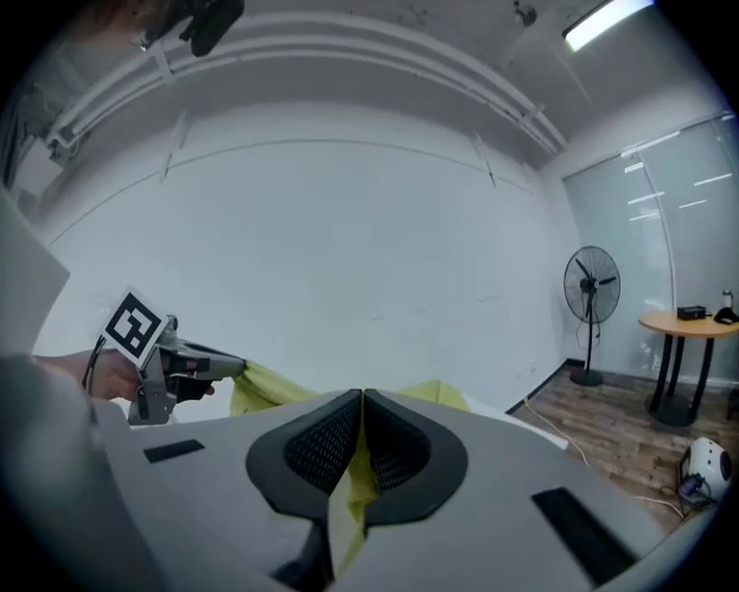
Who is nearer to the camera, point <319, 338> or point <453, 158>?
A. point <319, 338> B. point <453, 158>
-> A
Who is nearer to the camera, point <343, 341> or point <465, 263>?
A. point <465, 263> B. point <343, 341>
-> B
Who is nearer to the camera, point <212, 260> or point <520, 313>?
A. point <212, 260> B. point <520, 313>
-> A
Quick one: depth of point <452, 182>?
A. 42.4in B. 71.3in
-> A
